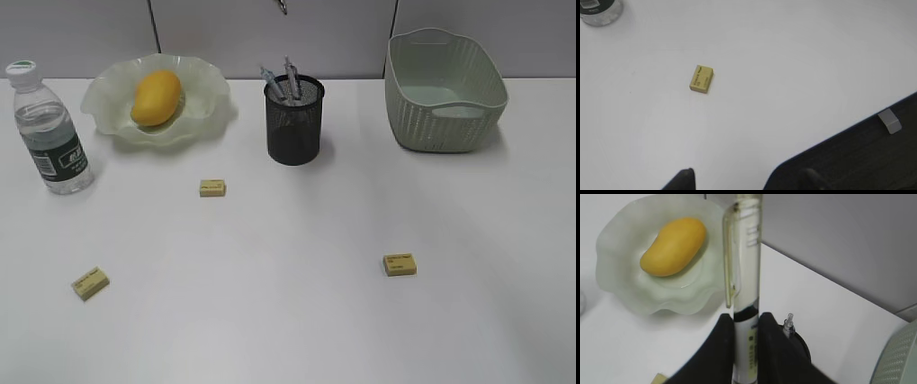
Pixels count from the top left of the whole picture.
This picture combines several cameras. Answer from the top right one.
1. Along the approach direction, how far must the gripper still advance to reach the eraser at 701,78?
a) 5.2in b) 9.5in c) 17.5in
b)
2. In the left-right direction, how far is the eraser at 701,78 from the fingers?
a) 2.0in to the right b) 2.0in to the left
b)
